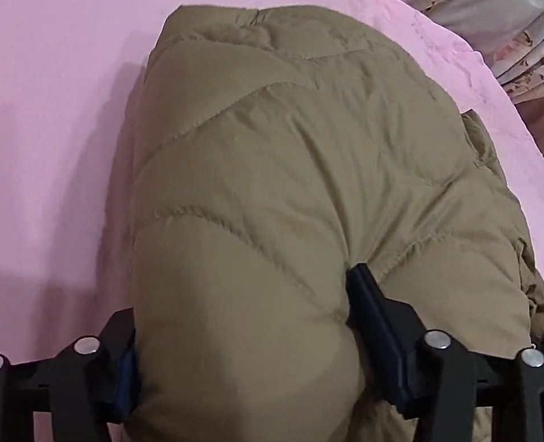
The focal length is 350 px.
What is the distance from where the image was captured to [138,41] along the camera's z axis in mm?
288

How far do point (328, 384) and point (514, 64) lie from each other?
41.57 inches

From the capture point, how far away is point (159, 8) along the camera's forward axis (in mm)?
328

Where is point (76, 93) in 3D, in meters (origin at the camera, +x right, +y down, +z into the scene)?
(-0.148, -0.094, 0.222)

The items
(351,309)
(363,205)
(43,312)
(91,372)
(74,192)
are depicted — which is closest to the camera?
(91,372)

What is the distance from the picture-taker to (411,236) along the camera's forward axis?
0.436ft

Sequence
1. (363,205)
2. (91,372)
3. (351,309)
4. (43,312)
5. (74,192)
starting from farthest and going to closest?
(74,192)
(43,312)
(363,205)
(351,309)
(91,372)

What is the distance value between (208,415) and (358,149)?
106 mm

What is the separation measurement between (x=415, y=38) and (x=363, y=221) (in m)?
0.717

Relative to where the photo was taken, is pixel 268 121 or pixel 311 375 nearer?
pixel 311 375

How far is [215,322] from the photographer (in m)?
0.081

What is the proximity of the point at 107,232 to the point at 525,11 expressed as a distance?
3.303 ft

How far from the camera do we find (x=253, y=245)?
0.093 meters

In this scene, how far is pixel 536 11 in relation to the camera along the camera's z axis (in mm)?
582

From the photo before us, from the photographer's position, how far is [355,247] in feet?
0.387

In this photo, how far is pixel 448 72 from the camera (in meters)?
0.663

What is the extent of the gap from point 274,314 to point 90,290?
125mm

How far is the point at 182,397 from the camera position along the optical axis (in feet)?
0.242

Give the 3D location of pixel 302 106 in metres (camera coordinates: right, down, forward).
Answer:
(0.012, -0.042, 0.124)

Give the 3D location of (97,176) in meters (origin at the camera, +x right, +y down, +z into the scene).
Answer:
(-0.108, -0.025, 0.196)

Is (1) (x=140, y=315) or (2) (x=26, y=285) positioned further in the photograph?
(2) (x=26, y=285)

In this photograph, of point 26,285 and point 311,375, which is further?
point 26,285

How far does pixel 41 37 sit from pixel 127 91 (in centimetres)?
11.6
